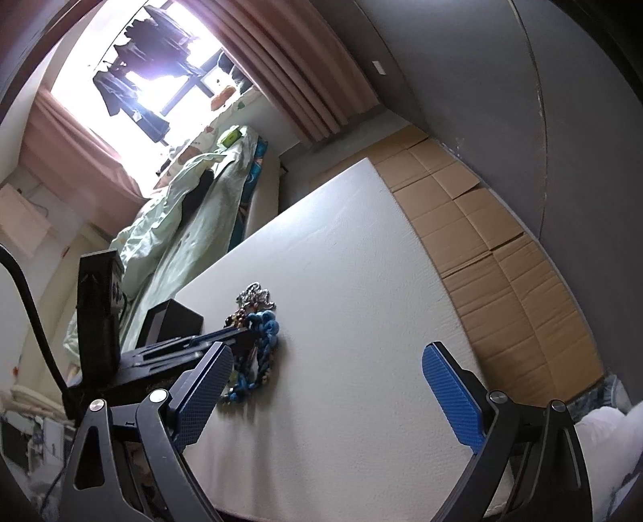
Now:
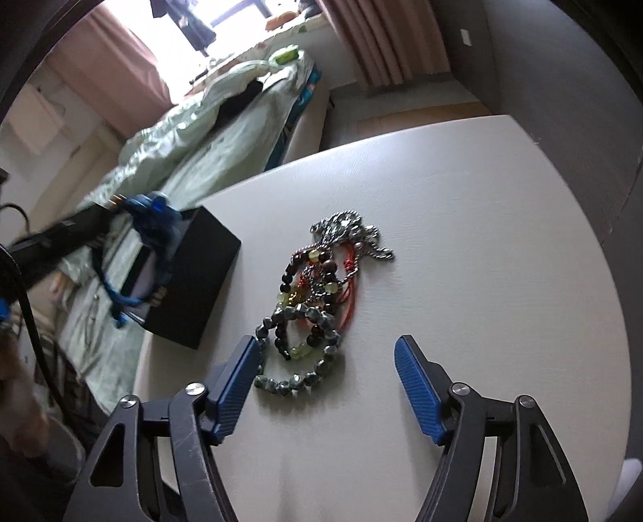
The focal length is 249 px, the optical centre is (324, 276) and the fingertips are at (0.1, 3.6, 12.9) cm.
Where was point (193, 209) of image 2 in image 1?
[167, 301]
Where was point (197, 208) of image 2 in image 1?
[169, 300]
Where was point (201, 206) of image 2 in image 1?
[171, 300]
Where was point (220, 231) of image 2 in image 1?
[187, 314]
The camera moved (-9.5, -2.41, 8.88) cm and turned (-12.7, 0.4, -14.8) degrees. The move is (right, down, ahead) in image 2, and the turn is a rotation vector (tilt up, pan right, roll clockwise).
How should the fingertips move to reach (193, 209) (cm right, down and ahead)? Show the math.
Same point in image 1: (167, 301)
Lens distortion: too large to triangulate
Depth ≈ 19.9 cm
Right of the camera ≈ -12.1 cm
Down from the camera ≈ -6.2 cm
From the fingertips = (right, down, depth) - fingertips = (-12.1, -6.2, 19.9) - (0.1, 3.6, 12.9) = (-12.2, -9.8, 7.0) cm
Is that point where the fingertips would close? no
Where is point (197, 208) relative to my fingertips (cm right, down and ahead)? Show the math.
Same point in image 1: (169, 300)
Lens distortion: too large to triangulate
Depth ≈ 19.0 cm
Right of the camera ≈ -11.1 cm
Down from the camera ≈ -5.9 cm
From the fingertips = (right, down, depth) - fingertips = (-11.1, -5.9, 19.0) - (0.1, 3.6, 12.9) = (-11.2, -9.5, 6.1) cm
Is that point where the fingertips would close? no
